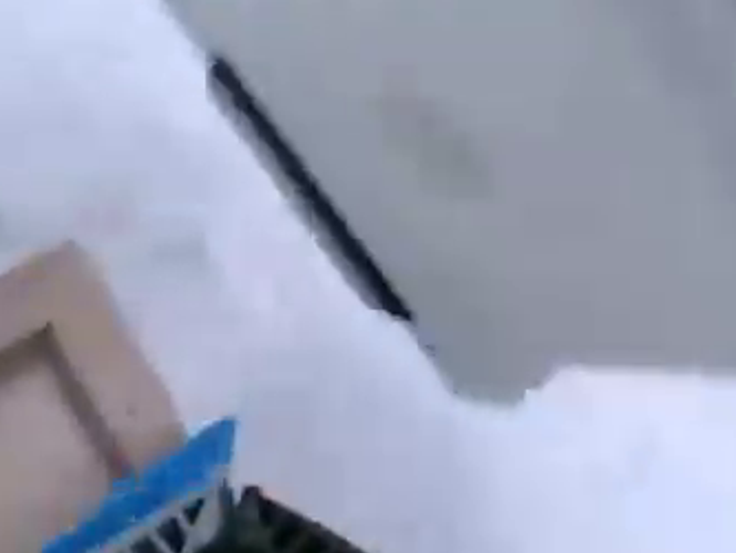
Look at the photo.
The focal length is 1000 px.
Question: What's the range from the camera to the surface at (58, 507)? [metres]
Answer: Depth: 0.144 m.

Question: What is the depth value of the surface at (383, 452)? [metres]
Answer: Depth: 0.157 m.

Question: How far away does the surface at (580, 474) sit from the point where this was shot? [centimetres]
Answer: Approximately 16.2 cm.

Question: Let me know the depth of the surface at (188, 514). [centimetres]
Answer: About 11.0 cm from the camera.

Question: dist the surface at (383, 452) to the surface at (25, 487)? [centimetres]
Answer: Approximately 5.5 cm.

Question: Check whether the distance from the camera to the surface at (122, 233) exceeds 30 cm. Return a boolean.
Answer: False

